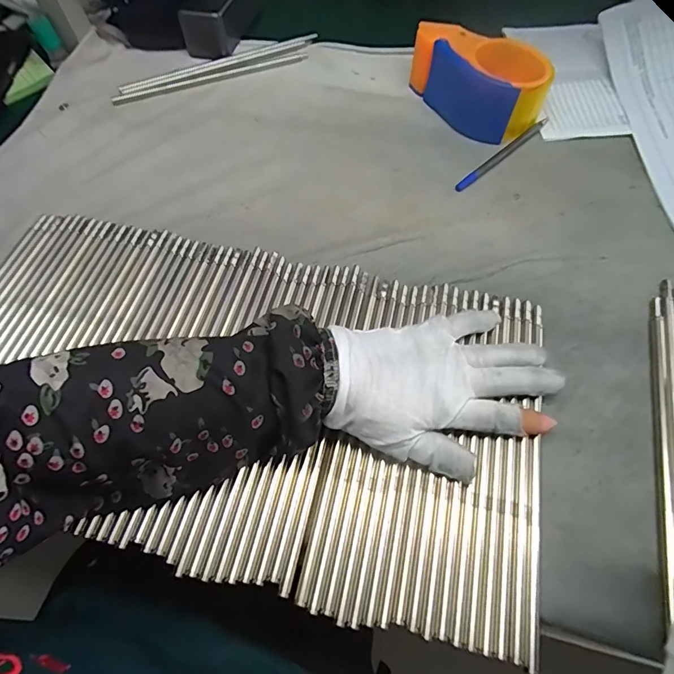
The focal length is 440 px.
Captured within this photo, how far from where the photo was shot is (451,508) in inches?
10.74

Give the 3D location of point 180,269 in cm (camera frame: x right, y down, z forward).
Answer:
(-13.3, -5.7, 37.6)

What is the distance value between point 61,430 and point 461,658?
0.95m

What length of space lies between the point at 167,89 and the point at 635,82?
51.8cm

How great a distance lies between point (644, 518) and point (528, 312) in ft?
0.51

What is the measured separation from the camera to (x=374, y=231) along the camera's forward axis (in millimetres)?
393

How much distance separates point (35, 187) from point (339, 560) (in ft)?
1.47

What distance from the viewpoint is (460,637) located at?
239mm

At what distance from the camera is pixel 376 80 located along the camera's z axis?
513 millimetres

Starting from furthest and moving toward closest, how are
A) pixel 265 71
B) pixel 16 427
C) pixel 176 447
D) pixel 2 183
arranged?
pixel 265 71 > pixel 2 183 > pixel 176 447 > pixel 16 427

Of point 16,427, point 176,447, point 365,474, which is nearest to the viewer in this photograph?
point 16,427

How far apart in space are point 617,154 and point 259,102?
37.4 centimetres

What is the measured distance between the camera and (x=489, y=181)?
419 millimetres

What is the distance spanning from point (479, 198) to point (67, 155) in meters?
0.42

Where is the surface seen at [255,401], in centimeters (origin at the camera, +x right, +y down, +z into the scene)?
(-4.5, 3.6, 24.5)

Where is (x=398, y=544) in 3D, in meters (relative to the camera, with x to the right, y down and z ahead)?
(0.037, 0.124, 0.265)

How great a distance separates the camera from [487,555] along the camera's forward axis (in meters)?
0.26

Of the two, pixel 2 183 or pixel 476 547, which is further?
pixel 2 183

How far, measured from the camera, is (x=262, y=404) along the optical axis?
24.7 centimetres

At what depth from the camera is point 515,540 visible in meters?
0.26

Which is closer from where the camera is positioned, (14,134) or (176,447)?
(176,447)

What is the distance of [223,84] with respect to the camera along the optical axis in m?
0.51

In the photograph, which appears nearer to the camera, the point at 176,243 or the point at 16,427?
the point at 16,427
